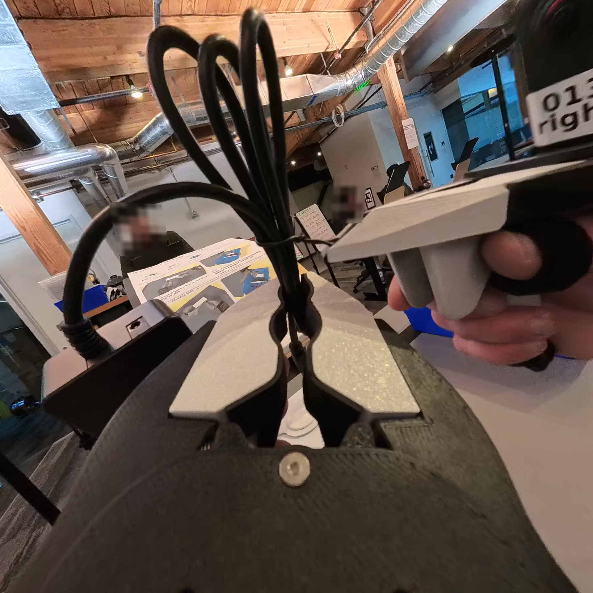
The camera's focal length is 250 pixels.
The point at (218, 217): less than 6 ft from camera?
No
The point at (75, 228): less than 8 ft from camera?
No
The point at (591, 179): less than 0.1 ft from camera?
No
The point at (111, 309): less than 6.2 ft from camera?
Yes
The point at (224, 299): less than 3.4 ft from camera?
Yes
The point at (416, 153): less than 20 ft from camera?
Yes
Give me the range from the camera to the point at (4, 570). Answer in feet. A rough figure will do.
5
